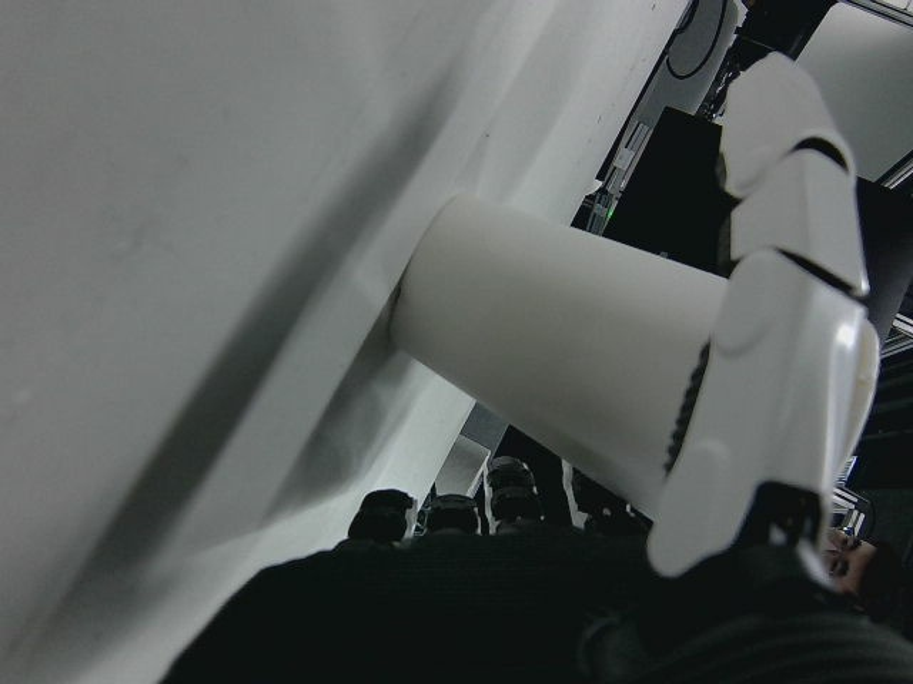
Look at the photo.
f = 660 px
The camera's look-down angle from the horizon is 9 deg.
